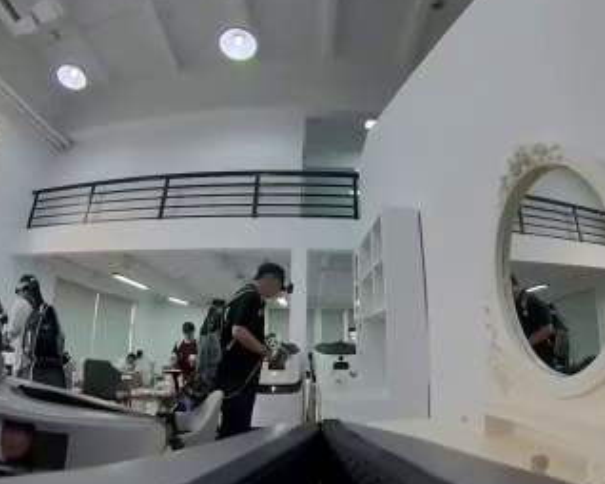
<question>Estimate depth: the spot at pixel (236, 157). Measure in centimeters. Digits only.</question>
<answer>451</answer>
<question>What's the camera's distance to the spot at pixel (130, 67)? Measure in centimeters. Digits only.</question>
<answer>450</answer>
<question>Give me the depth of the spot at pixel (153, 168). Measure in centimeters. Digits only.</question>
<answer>441</answer>
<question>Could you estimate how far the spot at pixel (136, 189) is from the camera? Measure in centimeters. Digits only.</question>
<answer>426</answer>
